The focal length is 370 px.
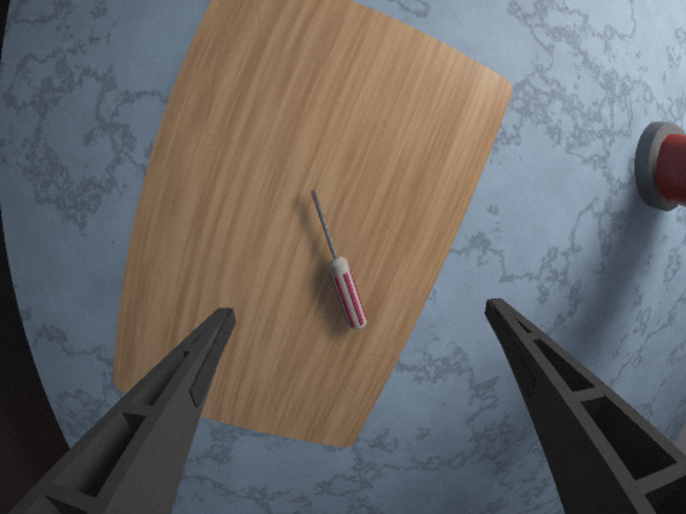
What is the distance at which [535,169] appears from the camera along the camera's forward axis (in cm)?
25.5

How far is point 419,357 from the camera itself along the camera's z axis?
0.289 m

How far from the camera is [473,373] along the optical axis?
304mm

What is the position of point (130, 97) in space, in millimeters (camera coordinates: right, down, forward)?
(-139, -104, 200)

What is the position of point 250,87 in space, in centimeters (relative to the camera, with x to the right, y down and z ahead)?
(-5.8, -10.6, 21.1)

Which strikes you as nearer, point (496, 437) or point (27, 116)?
point (27, 116)

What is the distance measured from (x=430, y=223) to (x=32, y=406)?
2.332 ft

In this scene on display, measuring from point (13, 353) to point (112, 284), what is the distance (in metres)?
0.452

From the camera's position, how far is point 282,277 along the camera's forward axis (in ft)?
0.825

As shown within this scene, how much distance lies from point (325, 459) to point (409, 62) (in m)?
0.334

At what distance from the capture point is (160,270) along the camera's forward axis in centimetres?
23.7

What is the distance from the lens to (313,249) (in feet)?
0.816

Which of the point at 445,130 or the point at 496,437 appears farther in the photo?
the point at 496,437

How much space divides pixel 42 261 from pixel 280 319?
0.640 feet

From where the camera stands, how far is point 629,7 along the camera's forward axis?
8.68 inches

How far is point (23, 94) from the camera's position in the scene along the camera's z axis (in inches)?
7.16

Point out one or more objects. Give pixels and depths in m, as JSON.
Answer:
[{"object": "screwdriver", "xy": [342, 279], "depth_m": 0.244}]
